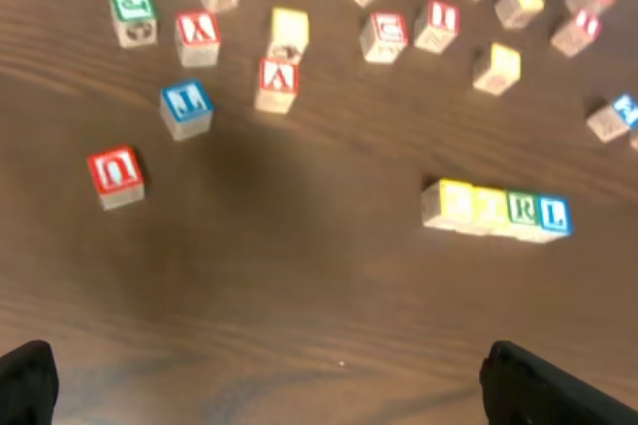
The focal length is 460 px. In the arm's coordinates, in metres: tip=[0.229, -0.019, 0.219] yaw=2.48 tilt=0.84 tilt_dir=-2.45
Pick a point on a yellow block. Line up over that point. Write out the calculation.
Yellow block: at (288, 20)
Spot straight below the gripper: (184, 374)
Error right in the image ≈ 0.065 m
Error up in the image ≈ 0.281 m
Image right, in the arm's axes = (cos(yaw), sin(yaw)) = (cos(2.48), sin(2.48)) = (-0.789, 0.614)
Image up, in the arm's axes = (-sin(yaw), cos(yaw)) = (-0.614, -0.789)
Move = error right × image right + error up × image up = 0.065 × (-0.789, 0.614) + 0.281 × (-0.614, -0.789) = (-0.224, -0.182) m
New position = tip + move = (0.229, -0.019) + (-0.224, -0.182) = (0.005, -0.201) m
Length of the move = √((-0.224)² + (-0.182)²) = 0.289 m
Lined up to begin with (within 0.02 m)? 0.289 ≥ 0.02, so no
